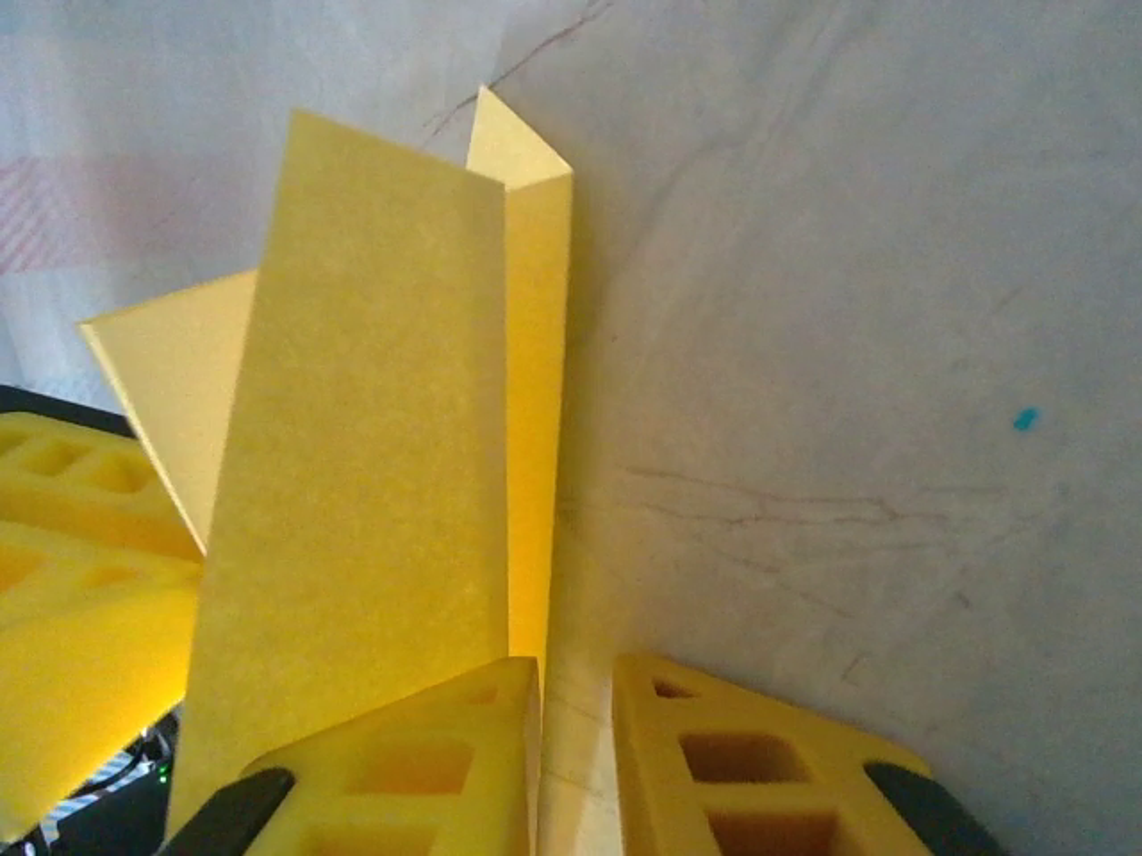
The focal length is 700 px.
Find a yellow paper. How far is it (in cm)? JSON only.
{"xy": [354, 587], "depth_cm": 6.9}
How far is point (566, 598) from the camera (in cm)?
10.0
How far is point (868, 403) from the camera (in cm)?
6.1
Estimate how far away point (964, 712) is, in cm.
6.2
